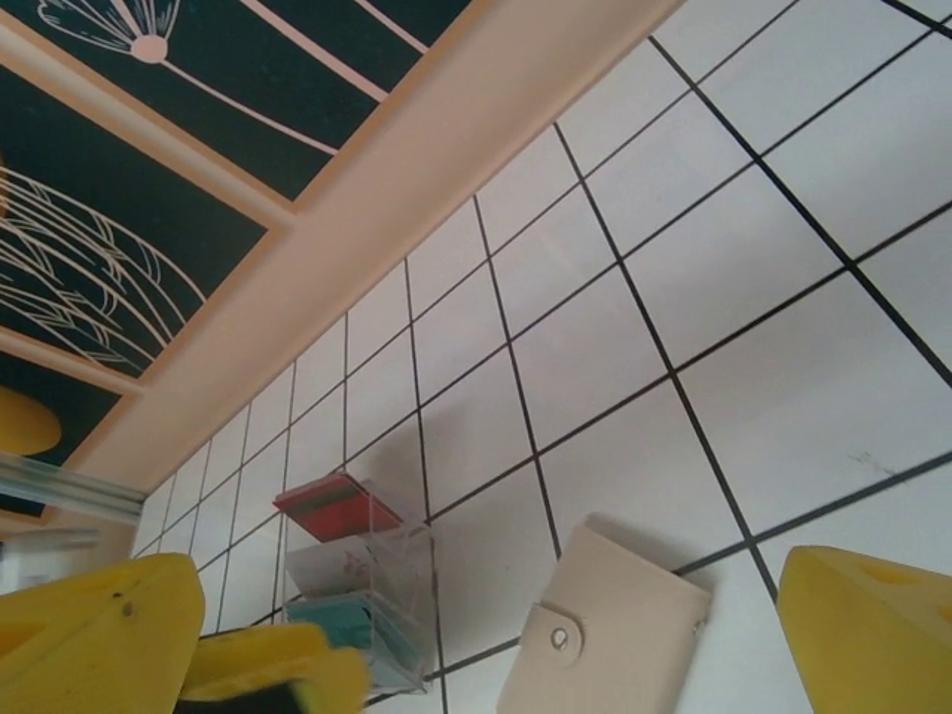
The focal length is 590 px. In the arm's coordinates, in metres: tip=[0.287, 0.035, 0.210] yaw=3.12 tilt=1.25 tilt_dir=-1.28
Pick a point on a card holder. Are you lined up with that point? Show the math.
Card holder: pixel (609, 644)
Where the gripper would land if it went straight down: (874, 709)
Gap right in the picture ~ -0.101 m
Gap up in the picture ~ 0.037 m
Picture right, in the arm's axes = (cos(yaw), sin(yaw)) = (cos(3.12), sin(3.12)) = (-1.000, 0.022)
Picture up, in the arm's axes = (-sin(yaw), cos(yaw)) = (-0.022, -1.000)
Move = gap right * picture right + gap up * picture up = -0.101 * (-1.000, 0.022) + 0.037 * (-0.022, -1.000) = (0.100, -0.039) m
New position = tip + move = (0.287, 0.035) + (0.100, -0.039) = (0.387, -0.004) m
Length of the move = sqrt(0.100**2 + (-0.039)**2) = 0.107 m
Lined up (within 0.02 m)? 0.107 >= 0.02, so no
